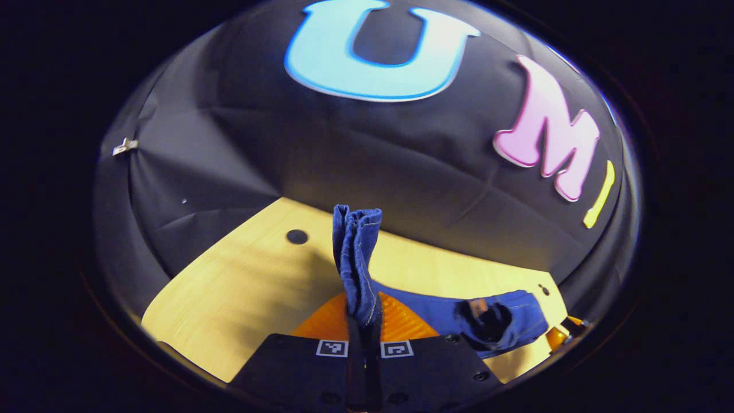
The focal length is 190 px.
line length the spot at column 509, row 221 to the light wooden table @ column 241, row 287 (centimetres) ... 57.8
camera-to-spot at column 221, row 156 distance (centimetres) ... 34.3
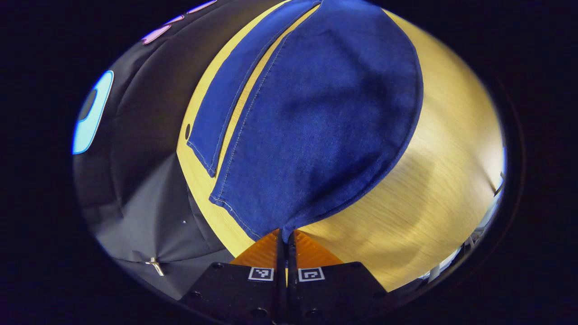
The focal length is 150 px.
line length the spot at column 274, row 95 to the jeans @ column 316, row 117 (centimetres) ... 6.9
camera-to-jeans @ column 316, row 117 distance (centimetres) ... 11.8
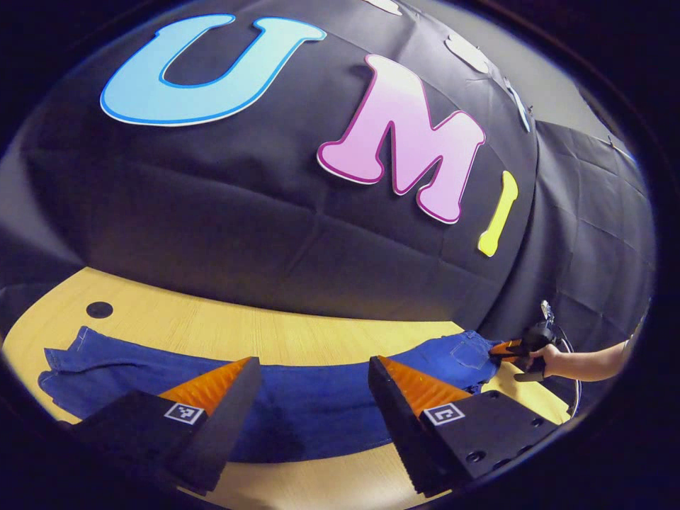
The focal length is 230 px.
line length the spot at column 239, row 247 to the jeans @ column 289, row 404 (centimetres) ... 27.8
camera-to-spot at column 157, row 325 distance (centimetres) ... 26.4
